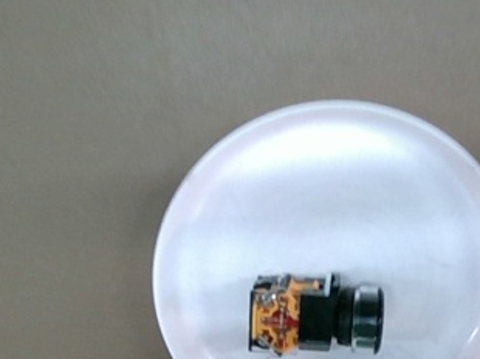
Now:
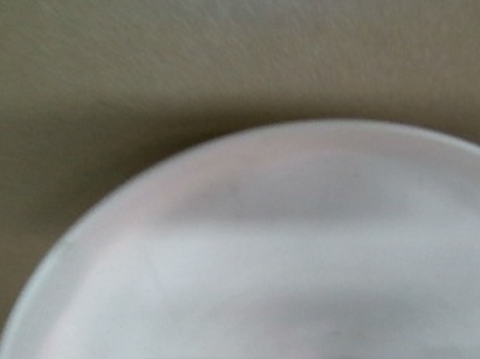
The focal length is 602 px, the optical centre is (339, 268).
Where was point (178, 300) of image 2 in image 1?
[247, 210]
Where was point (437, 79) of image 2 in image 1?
[379, 78]
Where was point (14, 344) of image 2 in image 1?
[165, 233]
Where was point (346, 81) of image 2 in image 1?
[329, 83]
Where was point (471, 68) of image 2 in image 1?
[397, 71]
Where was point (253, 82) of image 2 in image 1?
[280, 88]
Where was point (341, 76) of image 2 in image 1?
[326, 81]
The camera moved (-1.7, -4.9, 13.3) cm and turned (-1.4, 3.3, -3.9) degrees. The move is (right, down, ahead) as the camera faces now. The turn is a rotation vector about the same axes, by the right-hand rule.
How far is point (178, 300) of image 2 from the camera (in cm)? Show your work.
In image 1: (247, 210)
Lens distortion: small
Without the rotation = (247, 210) rotated by (1.4, -3.3, 3.9) degrees = (216, 187)
Disparity in y = 187 − 300 = -113 px
Pixels from centre = 187 − 268 = -81 px
Depth = (focal length × move down − pixels from centre × move ahead) / disparity = (602 × (-4.9) − (-81) × 13.3) / (-113) = (-2949.8 − (-1077.3)) / (-113) = -1872.5 / (-113) = 16.6 cm
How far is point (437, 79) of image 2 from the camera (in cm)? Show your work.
In image 1: (379, 78)
Lens distortion: small
Without the rotation = (379, 78) rotated by (1.4, -3.3, 3.9) degrees = (358, 64)
Disparity in x = 358 − 437 = -79 px
Pixels from centre = 358 − 339 = 19 px
Depth = (focal length × move right − pixels from centre × move ahead) / disparity = (602 × (-1.7) − 19 × 13.3) / (-79) = (-1023.4 − 252.7) / (-79) = -1276.1 / (-79) = 16.2 cm
